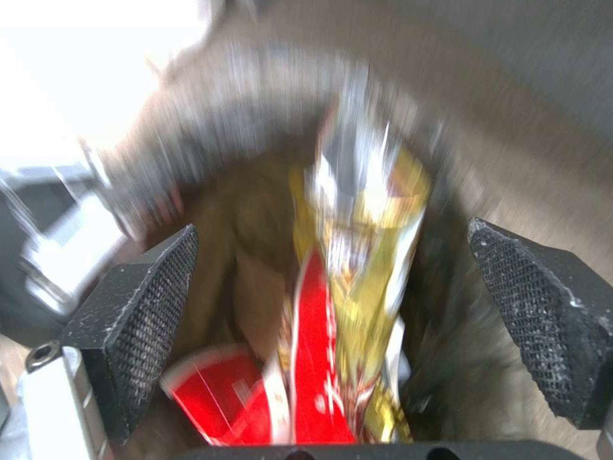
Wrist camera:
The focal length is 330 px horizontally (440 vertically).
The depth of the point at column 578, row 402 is 76 millimetres.
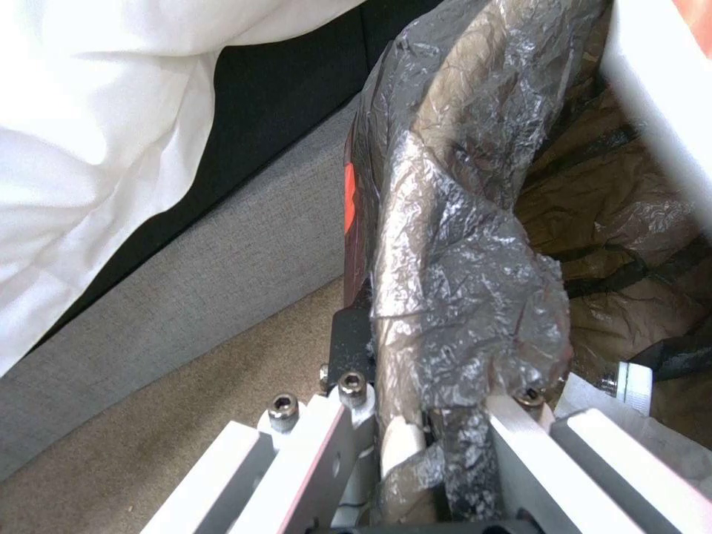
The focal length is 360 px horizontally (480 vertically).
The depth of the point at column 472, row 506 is 75 millimetres.
